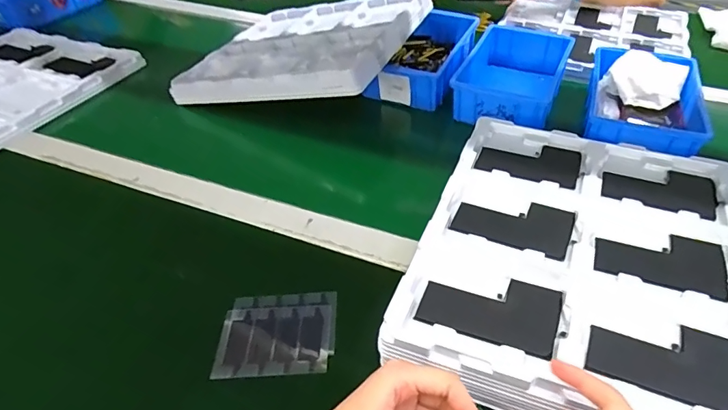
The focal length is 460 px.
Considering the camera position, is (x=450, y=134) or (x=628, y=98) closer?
(x=628, y=98)

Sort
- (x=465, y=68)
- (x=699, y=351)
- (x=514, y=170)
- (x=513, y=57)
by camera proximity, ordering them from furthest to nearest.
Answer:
(x=513, y=57) → (x=465, y=68) → (x=514, y=170) → (x=699, y=351)

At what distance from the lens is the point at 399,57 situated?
0.75m

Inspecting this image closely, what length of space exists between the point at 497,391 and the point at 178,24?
3.952ft

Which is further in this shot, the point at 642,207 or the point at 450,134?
the point at 450,134

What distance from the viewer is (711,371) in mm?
298

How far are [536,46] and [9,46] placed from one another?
923mm

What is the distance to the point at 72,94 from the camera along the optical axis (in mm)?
737

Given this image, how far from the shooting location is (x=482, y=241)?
1.315 ft

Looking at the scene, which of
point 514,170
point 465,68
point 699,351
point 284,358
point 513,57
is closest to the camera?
point 699,351

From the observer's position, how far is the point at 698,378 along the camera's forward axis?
297 mm

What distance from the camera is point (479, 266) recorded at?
15.04 inches

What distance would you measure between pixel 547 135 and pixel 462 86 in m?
0.14

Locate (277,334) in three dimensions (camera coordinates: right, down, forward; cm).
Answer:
(-7.3, 11.3, 40.6)

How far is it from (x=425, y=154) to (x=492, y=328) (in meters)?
0.39

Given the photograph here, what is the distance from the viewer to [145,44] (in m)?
1.22

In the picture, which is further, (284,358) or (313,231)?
(313,231)

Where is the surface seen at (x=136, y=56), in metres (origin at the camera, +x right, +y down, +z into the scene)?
(-0.367, -0.242, 0.801)

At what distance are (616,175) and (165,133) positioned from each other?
656 millimetres

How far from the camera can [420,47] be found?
761 mm

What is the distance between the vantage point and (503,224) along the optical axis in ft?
1.37

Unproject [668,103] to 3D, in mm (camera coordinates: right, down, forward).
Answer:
(392, -130, 547)

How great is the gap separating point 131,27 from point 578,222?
1.14m
